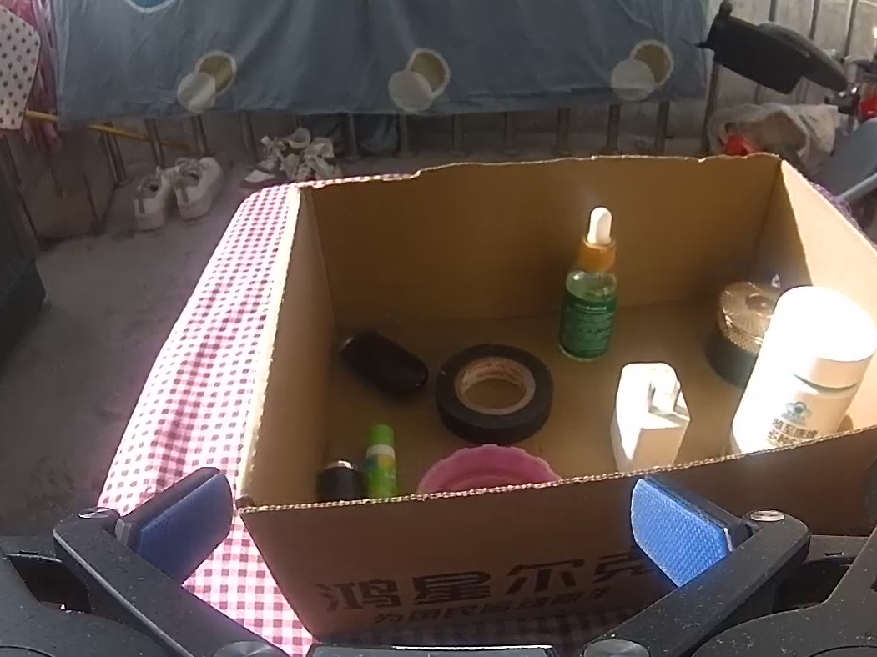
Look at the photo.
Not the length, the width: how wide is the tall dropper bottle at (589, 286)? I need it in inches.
1.1 inches
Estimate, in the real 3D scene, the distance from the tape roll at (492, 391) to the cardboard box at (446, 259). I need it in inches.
3.2 inches
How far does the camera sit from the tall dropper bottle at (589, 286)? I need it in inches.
13.1 inches
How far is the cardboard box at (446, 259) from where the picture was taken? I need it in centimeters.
36.4 centimeters
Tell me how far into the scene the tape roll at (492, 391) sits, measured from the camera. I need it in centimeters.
34.4 centimeters
